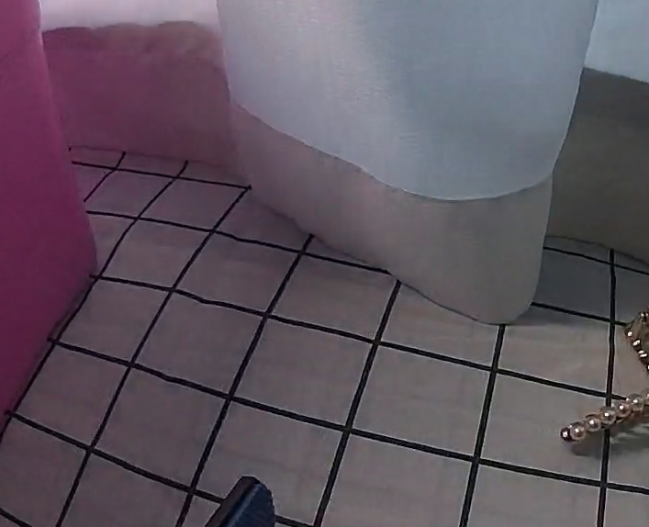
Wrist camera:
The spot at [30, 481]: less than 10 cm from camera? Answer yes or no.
no

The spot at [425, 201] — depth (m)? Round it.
0.19 m

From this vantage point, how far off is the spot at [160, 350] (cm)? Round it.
23 cm

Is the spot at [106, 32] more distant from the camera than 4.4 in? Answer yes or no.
yes

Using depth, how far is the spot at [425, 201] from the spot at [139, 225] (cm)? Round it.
16 cm

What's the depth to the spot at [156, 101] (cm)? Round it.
29 cm

